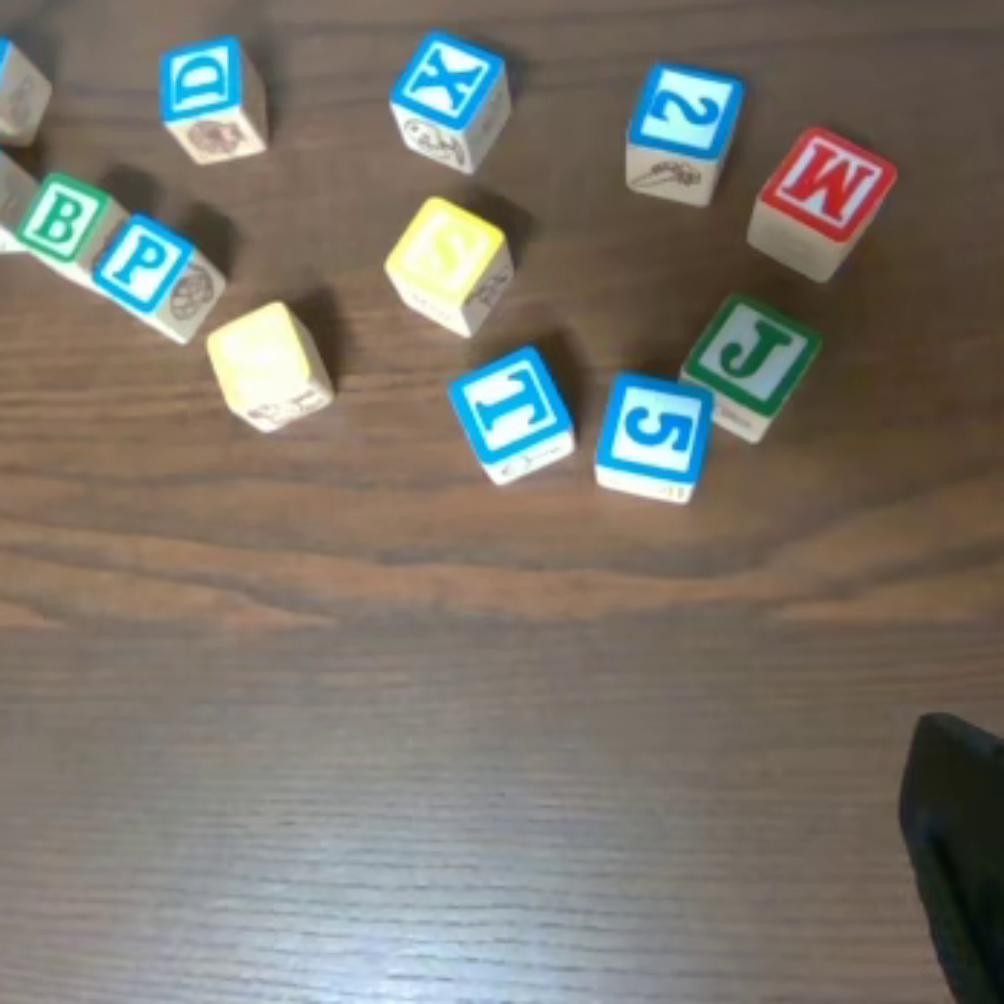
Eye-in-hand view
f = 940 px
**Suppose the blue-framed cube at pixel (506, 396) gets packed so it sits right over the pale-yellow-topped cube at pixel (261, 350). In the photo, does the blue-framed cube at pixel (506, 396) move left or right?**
Left.

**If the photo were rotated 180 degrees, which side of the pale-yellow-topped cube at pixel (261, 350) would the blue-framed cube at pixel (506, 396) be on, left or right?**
Left.

